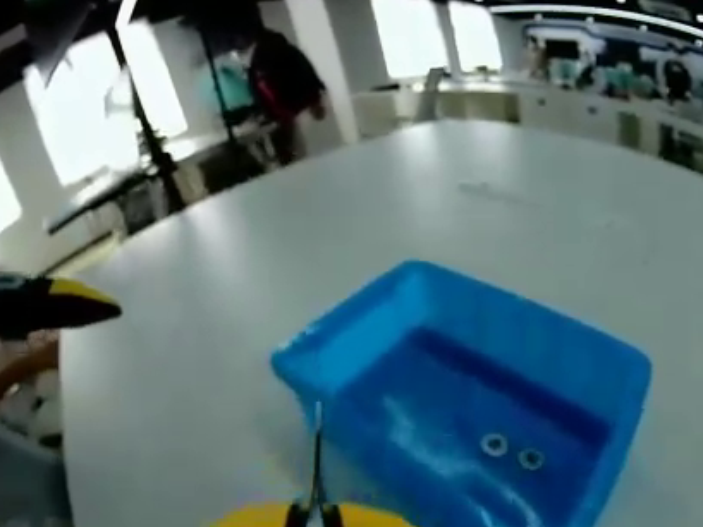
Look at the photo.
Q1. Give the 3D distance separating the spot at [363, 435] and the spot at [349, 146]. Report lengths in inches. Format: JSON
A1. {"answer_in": 33.5}

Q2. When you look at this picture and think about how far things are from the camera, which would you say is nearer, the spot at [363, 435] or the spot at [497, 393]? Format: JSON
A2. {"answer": "spot at [363, 435]"}

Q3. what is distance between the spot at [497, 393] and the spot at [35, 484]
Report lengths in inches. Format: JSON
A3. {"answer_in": 13.1}

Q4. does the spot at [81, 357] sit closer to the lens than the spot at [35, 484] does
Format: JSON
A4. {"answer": false}

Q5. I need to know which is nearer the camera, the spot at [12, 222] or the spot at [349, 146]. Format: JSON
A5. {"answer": "spot at [349, 146]"}

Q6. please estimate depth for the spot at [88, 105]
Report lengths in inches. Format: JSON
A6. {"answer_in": 109.7}

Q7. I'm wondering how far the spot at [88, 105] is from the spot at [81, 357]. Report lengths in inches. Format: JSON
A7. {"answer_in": 152.3}

